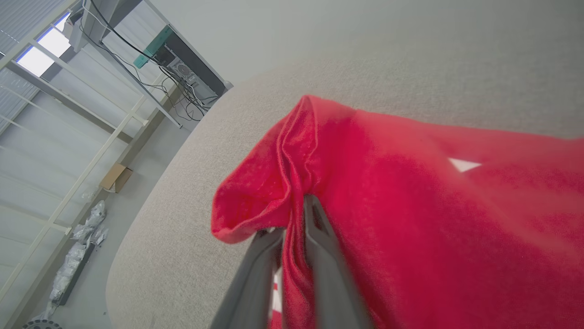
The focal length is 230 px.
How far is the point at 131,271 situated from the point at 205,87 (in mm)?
1194

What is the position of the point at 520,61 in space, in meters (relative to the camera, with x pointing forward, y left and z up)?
(0.172, -0.190, 0.084)

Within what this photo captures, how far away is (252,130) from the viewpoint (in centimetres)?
32.4

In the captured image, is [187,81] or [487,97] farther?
[187,81]

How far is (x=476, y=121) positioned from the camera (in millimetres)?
161

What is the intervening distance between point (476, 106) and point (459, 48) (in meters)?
0.082

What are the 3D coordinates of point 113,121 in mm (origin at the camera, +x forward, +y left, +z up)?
(1694, 1359, 324)

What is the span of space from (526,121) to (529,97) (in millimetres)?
26

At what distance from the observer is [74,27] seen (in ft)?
2.980

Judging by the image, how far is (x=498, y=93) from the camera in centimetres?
16.6

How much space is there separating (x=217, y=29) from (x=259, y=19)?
153 millimetres

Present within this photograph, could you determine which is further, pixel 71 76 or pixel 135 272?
pixel 71 76

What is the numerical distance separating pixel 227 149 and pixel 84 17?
102.6 centimetres

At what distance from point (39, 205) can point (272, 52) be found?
1.775m

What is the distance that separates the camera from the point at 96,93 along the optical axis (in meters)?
1.598

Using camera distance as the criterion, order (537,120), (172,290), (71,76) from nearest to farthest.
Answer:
(537,120) → (172,290) → (71,76)

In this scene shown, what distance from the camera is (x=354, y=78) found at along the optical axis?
0.267 meters

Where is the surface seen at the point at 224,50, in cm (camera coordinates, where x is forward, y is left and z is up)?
(73.3, 21.4, 37.1)

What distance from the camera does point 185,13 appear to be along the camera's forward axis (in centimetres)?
65.5

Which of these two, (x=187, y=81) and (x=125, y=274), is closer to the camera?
(x=125, y=274)

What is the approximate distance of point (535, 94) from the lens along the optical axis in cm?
14.9

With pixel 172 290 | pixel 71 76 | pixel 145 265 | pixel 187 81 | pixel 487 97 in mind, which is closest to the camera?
pixel 487 97

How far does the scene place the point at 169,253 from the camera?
277 mm
